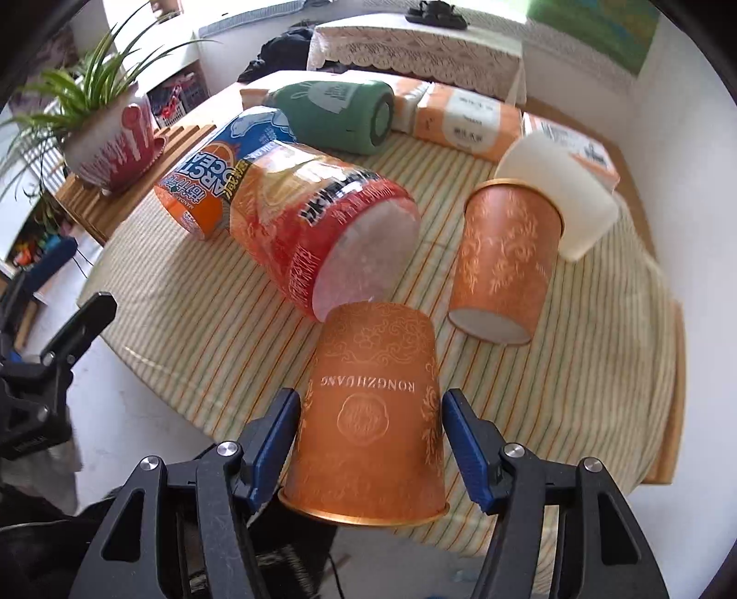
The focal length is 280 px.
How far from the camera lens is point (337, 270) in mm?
121

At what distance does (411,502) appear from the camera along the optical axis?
76 millimetres

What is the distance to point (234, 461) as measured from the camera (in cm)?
6.5

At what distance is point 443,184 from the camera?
0.229m

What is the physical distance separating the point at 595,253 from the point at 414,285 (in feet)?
0.605

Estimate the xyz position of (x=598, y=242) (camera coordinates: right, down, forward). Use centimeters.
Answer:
(22.3, -7.5, 20.2)

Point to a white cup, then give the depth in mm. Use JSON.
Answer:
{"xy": [558, 184], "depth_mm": 157}

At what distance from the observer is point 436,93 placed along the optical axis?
0.747ft

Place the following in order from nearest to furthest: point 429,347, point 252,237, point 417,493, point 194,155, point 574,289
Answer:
point 417,493
point 429,347
point 252,237
point 194,155
point 574,289

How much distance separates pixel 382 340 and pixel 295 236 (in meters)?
0.057

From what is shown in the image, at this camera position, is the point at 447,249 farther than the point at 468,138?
No

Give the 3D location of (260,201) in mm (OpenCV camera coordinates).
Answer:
(-55, -59, 126)

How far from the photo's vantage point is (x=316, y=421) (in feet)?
0.303

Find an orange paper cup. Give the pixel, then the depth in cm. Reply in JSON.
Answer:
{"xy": [371, 415], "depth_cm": 8.9}

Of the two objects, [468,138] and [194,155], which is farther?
[468,138]

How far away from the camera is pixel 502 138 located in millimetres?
213

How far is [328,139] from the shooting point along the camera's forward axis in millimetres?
213

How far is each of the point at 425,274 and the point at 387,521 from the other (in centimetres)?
15.8

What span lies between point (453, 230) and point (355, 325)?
0.140 meters
